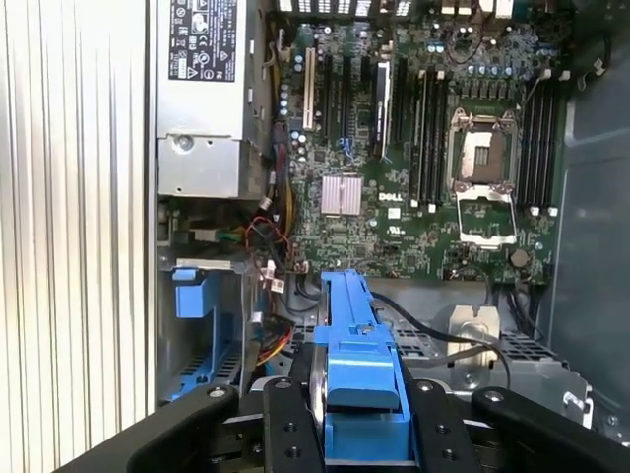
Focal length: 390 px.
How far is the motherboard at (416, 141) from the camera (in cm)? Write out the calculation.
Actual span ≈ 31.0 cm
Endpoints: (290, 136), (561, 147)
Span in the image = √((561 − 290)² + (147 − 136)²) = 271 px
Distance from the camera = focal length × actual span ÷ span in the image = 390 × 31.0 ÷ 271 = 44.6 cm
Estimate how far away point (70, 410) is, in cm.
49.6
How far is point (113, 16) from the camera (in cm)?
44.4
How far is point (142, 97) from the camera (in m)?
0.29
